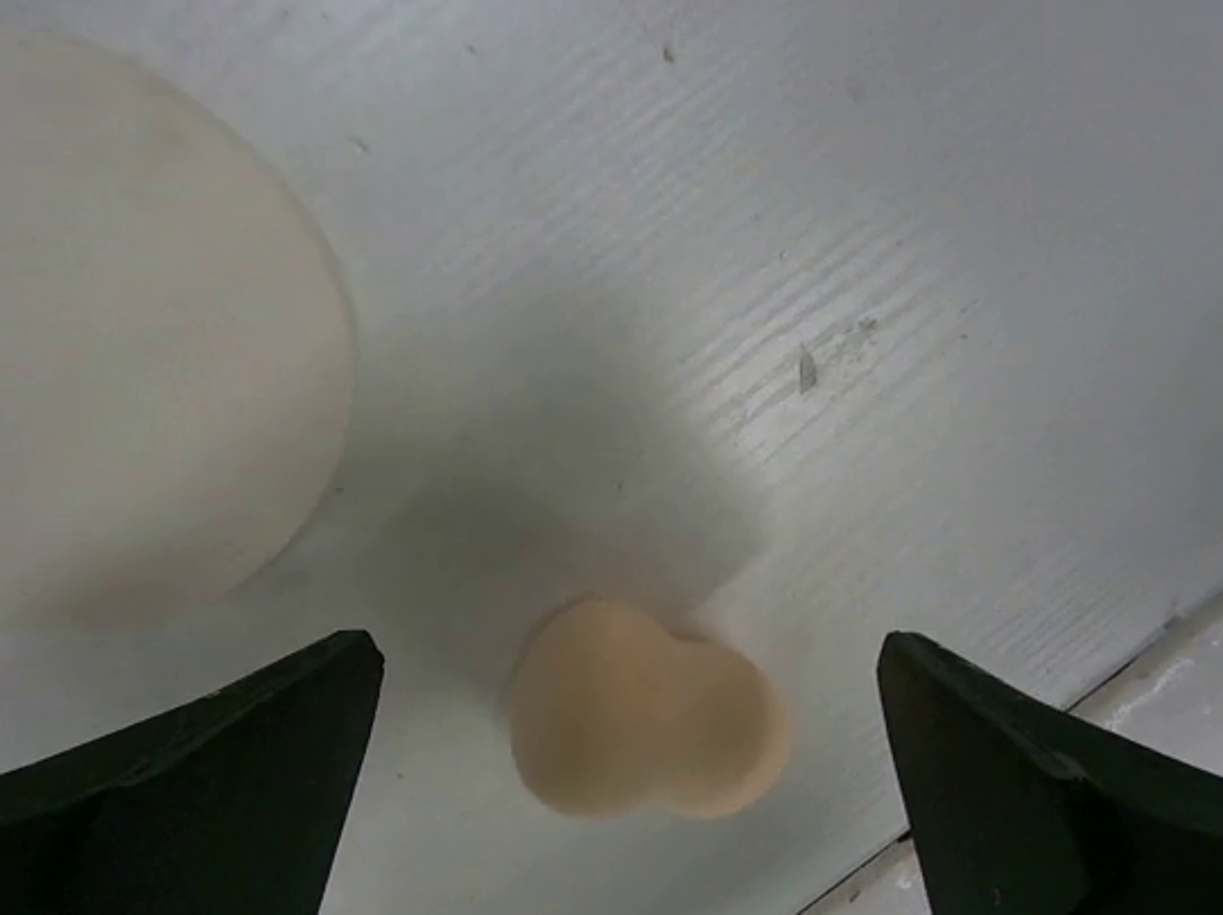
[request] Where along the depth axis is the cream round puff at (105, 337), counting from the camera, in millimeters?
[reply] ~140 millimeters.
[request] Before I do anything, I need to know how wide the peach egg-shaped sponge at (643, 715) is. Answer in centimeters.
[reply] ~3.7 centimeters.
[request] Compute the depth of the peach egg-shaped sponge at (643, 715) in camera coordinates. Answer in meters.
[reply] ~0.161 meters.
